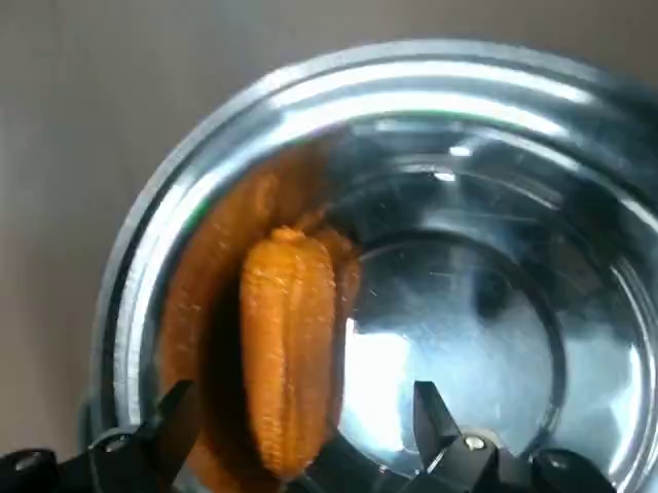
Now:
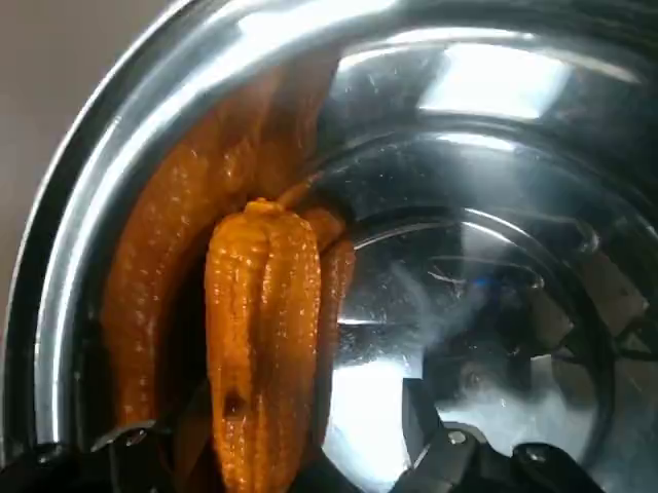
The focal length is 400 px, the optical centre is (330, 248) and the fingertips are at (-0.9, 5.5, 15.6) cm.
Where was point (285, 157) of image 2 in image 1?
[302, 193]
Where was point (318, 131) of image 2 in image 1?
[328, 174]
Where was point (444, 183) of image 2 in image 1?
[431, 210]
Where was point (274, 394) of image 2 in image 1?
[301, 385]
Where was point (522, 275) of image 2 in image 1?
[492, 279]
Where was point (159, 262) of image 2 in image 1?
[203, 280]
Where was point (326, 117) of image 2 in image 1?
[336, 165]
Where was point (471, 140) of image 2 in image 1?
[449, 175]
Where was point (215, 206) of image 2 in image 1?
[248, 233]
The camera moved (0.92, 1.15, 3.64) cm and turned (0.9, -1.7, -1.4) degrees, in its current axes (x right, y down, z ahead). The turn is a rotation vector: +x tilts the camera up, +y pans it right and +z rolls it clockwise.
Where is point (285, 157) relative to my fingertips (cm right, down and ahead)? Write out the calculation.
In image 1: (302, 193)
Lens distortion: small
With the camera's turn undone = (302, 193) rotated by (-0.9, 1.7, 1.4) degrees = (315, 199)
Shift in y = 199 - 157 = 42 px
Pixels from centre = 199 - 248 = -49 px
Depth = (focal length * move down - pixels from centre * move ahead) / shift = (400 * 1.15 - (-49) * 3.64) / 42 = (460 - (-178.36)) / 42 = 638.36 / 42 = 15.2 cm
Right of the camera = (x - centre x) * depth / focal length = (285 - 330) * 15.2 / 400 = -1.7 cm
Down from the camera = (y - centre y) * depth / focal length = (157 - 248) * 15.2 / 400 = -3.5 cm
Offset = (right, down, depth) - fingertips = (-1.7, -3.5, 15.2) - (-0.9, 5.5, 15.6) = (-0.8, -9.0, -0.4) cm
Between the fingers? no
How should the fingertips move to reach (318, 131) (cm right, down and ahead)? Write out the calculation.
In image 1: (328, 174)
Lens distortion: small
With the camera's turn undone = (328, 174) rotated by (-0.9, 1.7, 1.4) degrees = (342, 181)
Shift in y = 181 - 131 = 50 px
Pixels from centre = 181 - 248 = -67 px
Depth = (focal length * move down - pixels from centre * move ahead) / shift = (400 * 1.15 - (-67) * 3.64) / 50 = (460 - (-243.88)) / 50 = 703.88 / 50 = 14.1 cm
Right of the camera = (x - centre x) * depth / focal length = (318 - 330) * 14.1 / 400 = -0.4 cm
Down from the camera = (y - centre y) * depth / focal length = (131 - 248) * 14.1 / 400 = -4.1 cm
Offset = (right, down, depth) - fingertips = (-0.4, -4.1, 14.1) - (-0.9, 5.5, 15.6) = (0.5, -9.6, -1.5) cm
Between the fingers? no
